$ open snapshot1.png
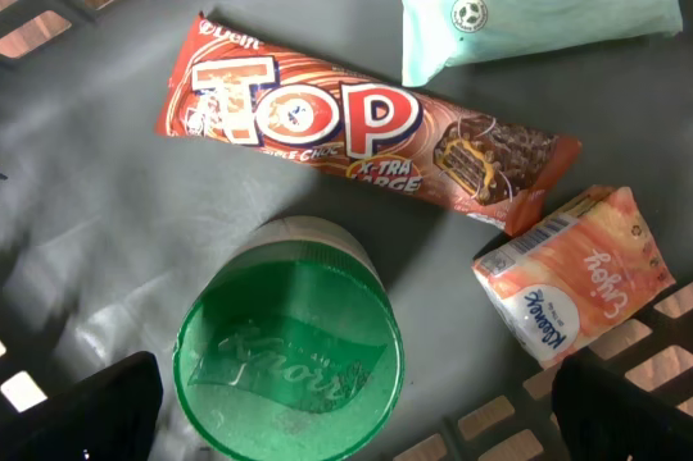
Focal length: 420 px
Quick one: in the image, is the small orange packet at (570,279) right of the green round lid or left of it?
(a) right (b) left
(a) right
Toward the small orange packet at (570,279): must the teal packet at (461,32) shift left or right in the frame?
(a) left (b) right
(b) right
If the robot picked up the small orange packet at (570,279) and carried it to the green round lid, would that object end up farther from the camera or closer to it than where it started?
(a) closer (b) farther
(a) closer
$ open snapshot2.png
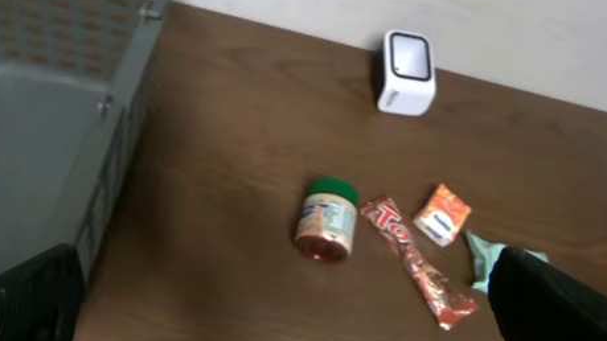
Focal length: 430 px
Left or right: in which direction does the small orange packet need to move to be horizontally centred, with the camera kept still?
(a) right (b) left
(b) left
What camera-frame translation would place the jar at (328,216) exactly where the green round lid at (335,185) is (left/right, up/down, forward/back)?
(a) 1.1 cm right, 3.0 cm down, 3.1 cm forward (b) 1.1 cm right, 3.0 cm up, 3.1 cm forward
(b) 1.1 cm right, 3.0 cm up, 3.1 cm forward
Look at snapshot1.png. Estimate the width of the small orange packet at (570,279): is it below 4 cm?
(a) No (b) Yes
(a) No
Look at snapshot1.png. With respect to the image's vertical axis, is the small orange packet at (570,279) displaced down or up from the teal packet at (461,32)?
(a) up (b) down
(b) down
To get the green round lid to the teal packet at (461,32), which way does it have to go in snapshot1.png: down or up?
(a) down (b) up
(b) up
